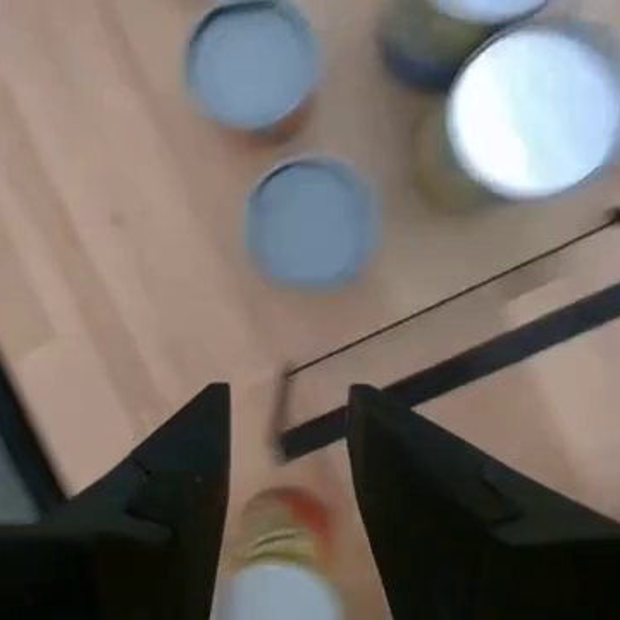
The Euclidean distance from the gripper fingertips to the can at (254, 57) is 209 mm.
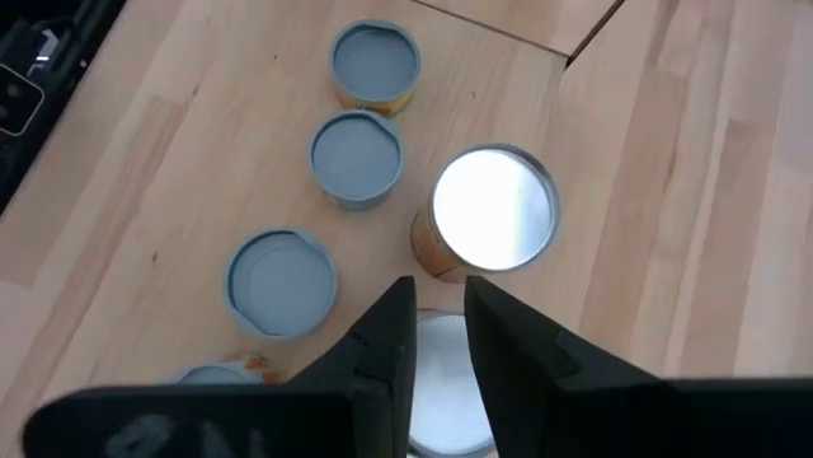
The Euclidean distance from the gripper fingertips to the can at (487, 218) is 108 mm.
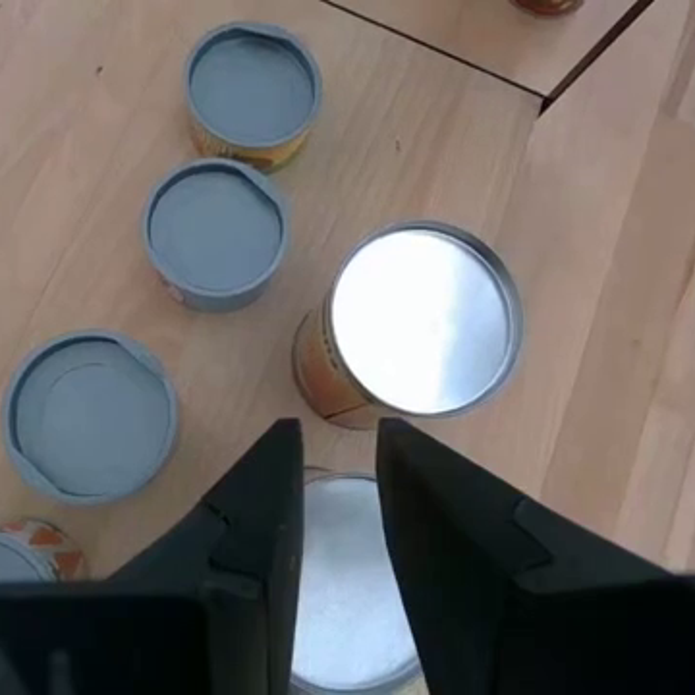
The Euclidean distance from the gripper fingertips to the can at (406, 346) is 105 mm.
